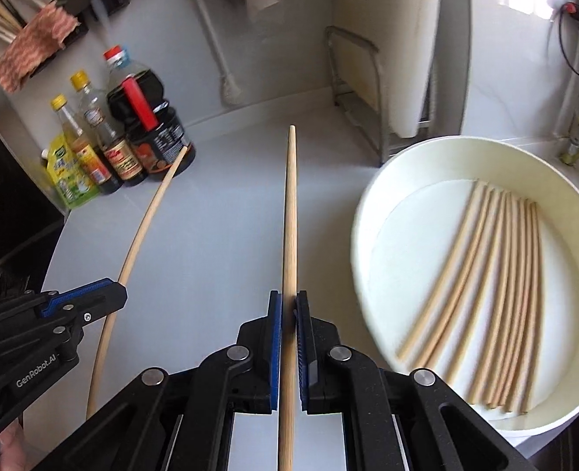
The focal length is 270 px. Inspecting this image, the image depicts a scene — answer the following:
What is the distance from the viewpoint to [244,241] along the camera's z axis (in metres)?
0.323

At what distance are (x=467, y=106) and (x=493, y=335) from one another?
0.819ft

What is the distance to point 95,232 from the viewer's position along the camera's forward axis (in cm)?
41.6

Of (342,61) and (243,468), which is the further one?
(342,61)

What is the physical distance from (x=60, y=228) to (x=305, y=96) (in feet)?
2.073

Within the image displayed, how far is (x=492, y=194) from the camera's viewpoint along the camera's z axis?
9.80 inches

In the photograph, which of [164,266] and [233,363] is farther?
[164,266]

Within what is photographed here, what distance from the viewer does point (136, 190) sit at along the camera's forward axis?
0.457 meters

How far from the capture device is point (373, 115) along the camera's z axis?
1.282 feet

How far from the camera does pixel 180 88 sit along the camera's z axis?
41.8cm

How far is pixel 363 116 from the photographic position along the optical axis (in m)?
0.394

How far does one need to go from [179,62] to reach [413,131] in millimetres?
402

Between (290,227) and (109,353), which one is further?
(109,353)

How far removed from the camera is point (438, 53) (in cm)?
22.9

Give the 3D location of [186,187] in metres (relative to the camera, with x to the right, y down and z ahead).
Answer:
(-0.169, -0.080, 0.418)

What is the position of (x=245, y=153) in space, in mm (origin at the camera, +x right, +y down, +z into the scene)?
(-73, -138, 436)

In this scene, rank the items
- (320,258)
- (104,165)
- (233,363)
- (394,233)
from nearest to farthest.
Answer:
(233,363) → (394,233) → (320,258) → (104,165)

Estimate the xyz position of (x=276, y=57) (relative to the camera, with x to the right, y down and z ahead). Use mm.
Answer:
(-22, -316, 401)

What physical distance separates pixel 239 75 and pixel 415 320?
1.513 feet

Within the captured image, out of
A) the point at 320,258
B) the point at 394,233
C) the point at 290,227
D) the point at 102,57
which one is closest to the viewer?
the point at 290,227

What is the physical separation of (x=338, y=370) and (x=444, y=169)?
28.0 cm

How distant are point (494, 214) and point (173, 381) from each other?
12.58 inches

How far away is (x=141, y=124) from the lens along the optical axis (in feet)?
1.177
